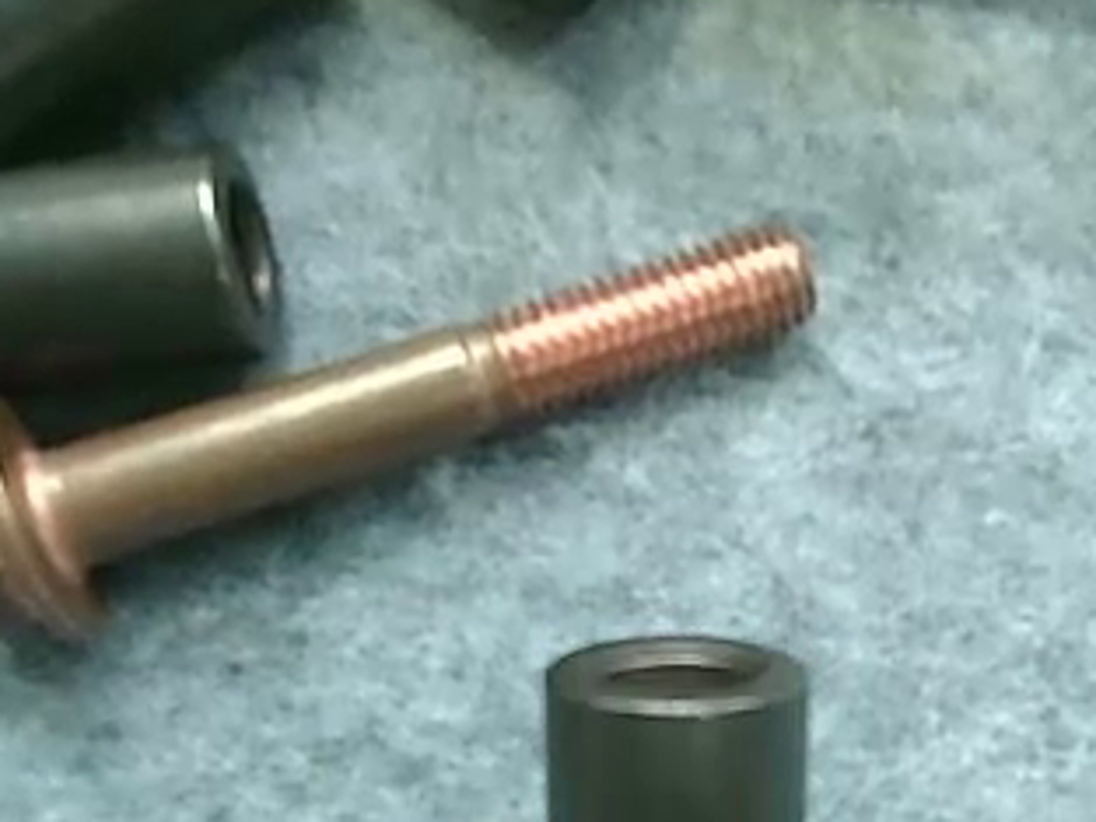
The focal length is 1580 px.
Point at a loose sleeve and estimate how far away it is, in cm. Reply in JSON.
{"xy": [33, 281], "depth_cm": 12.2}
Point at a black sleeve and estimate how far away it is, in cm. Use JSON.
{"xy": [677, 788], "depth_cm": 9.9}
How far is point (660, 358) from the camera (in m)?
0.134
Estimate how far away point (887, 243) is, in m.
0.141
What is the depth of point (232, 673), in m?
0.136
